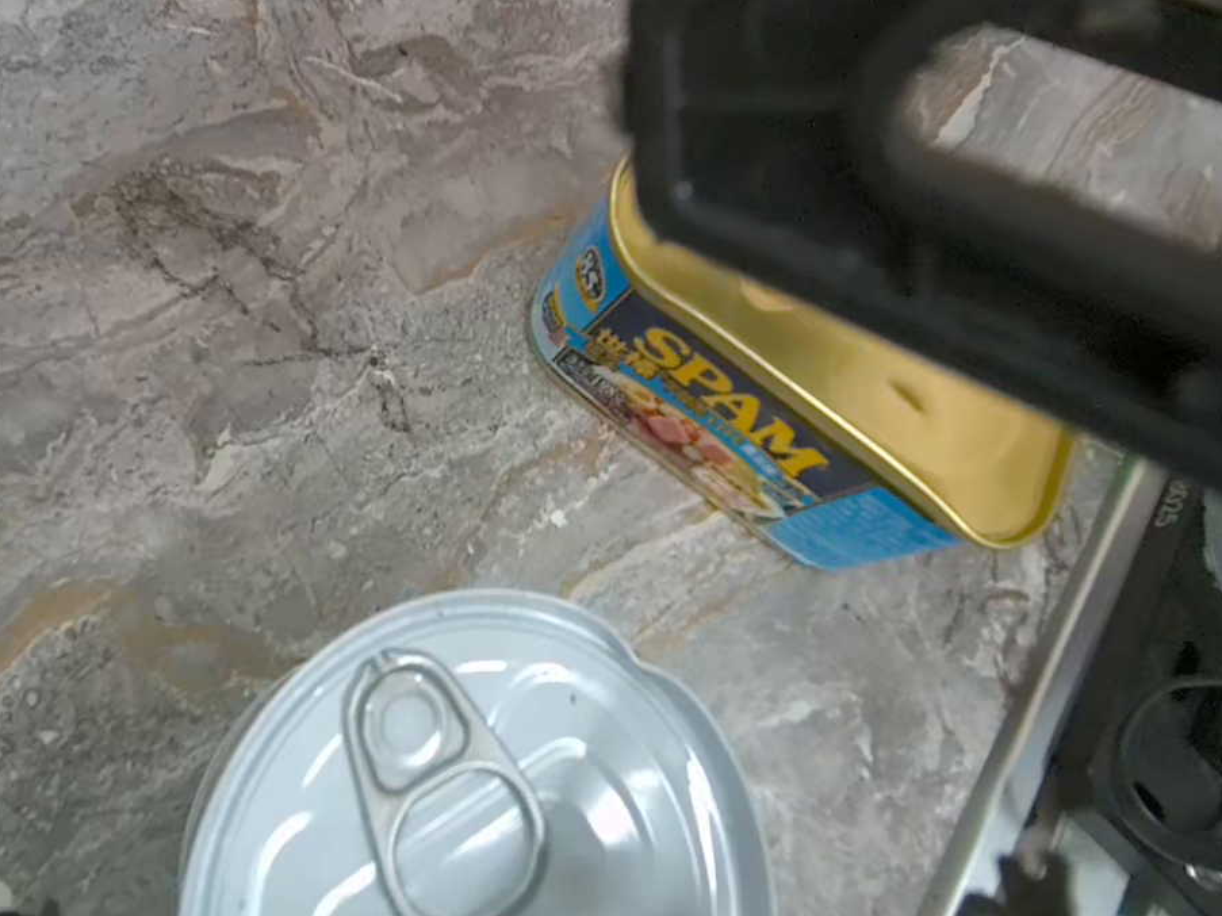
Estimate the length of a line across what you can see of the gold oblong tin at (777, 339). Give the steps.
True size ~ 9.7 cm
Opposite edges: (612, 240), (1057, 508)
Apparent size = sqrt((1057 - 612)**2 + (508 - 240)**2) = 519 px
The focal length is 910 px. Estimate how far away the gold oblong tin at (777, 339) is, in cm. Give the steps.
Depth = focal length * true size / apparent size = 910 * 9.7 / 519 = 17.0 cm
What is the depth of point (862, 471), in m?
0.17
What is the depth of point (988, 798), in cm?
20.8
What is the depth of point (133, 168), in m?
0.19
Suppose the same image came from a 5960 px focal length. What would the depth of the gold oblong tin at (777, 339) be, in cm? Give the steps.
Depth = focal length * true size / apparent size = 5960 * 9.7 / 519 = 111.4 cm
